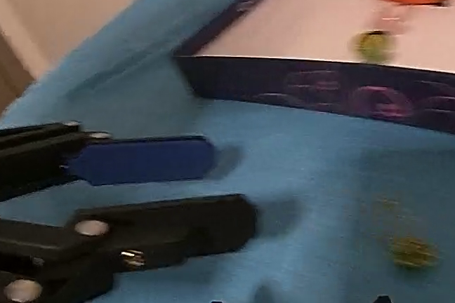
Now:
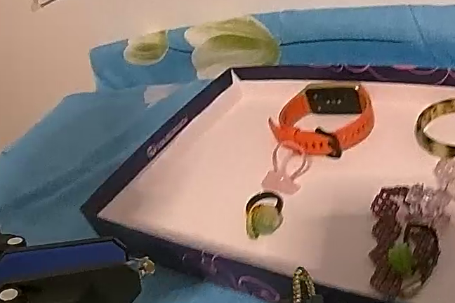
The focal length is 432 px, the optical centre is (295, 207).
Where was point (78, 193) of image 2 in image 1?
[161, 61]
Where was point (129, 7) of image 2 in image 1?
out of view
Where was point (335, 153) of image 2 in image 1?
[442, 2]
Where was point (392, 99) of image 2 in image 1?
out of view
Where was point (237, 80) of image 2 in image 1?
out of view
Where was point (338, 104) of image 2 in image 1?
out of view
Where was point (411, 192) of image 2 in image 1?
out of view
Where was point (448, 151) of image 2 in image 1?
out of view
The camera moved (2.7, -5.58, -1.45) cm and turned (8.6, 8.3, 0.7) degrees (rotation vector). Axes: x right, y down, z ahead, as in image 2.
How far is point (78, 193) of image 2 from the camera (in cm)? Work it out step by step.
In image 1: (161, 61)
Lens distortion: too large to triangulate
Depth by eye ~ 32.7 cm
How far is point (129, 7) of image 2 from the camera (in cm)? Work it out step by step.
In image 1: out of view, so can't triangulate
Depth by eye ~ 49.5 cm
